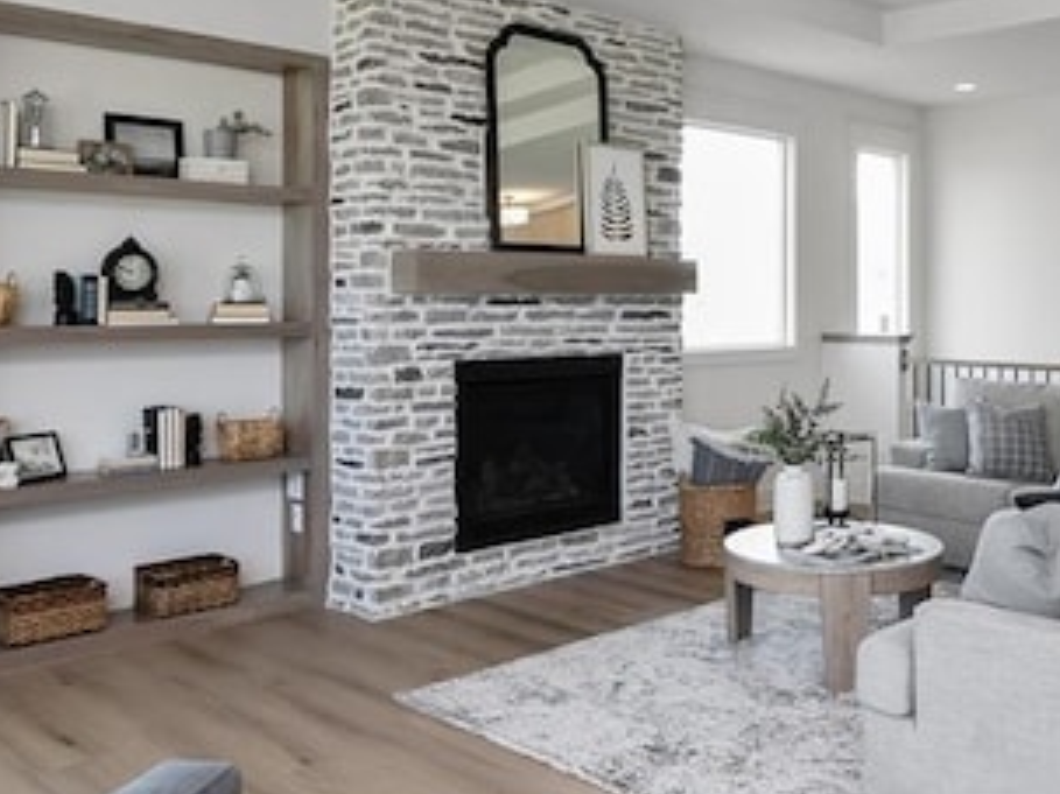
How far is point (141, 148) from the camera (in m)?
4.996
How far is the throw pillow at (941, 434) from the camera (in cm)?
622.7
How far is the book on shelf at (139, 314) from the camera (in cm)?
482.0
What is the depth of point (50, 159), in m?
4.512
